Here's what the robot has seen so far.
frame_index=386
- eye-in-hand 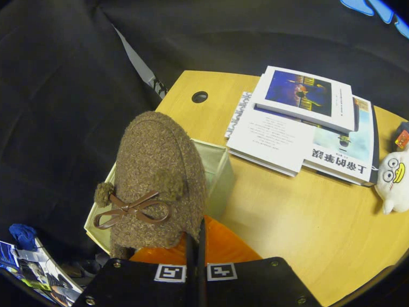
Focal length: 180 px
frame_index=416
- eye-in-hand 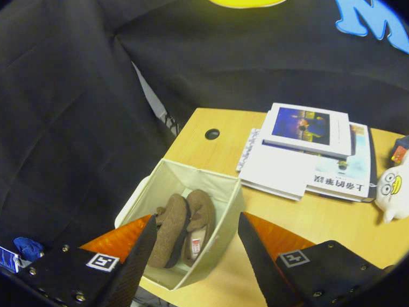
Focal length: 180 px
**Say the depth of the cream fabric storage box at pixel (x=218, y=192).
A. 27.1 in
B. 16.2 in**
B. 16.2 in

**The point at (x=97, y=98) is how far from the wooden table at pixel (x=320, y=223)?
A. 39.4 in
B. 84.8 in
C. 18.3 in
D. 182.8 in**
A. 39.4 in

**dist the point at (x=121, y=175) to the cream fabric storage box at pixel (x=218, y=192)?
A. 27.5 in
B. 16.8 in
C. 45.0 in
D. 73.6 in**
A. 27.5 in

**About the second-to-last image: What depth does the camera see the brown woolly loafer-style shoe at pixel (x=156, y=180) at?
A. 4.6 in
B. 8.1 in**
A. 4.6 in

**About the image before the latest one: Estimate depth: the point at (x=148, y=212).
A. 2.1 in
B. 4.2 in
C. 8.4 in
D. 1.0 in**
B. 4.2 in

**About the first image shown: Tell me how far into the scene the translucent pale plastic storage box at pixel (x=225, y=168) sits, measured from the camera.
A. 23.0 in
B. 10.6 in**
B. 10.6 in

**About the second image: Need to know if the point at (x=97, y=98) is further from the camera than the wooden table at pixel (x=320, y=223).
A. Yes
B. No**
A. Yes

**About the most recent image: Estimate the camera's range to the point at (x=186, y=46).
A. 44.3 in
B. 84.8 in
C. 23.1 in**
C. 23.1 in

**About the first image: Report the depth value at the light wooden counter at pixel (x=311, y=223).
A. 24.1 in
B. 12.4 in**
B. 12.4 in

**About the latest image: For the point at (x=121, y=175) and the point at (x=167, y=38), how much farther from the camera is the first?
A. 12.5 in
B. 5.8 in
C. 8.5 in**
A. 12.5 in

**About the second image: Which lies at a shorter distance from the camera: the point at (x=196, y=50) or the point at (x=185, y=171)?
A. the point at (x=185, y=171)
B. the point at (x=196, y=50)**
A. the point at (x=185, y=171)

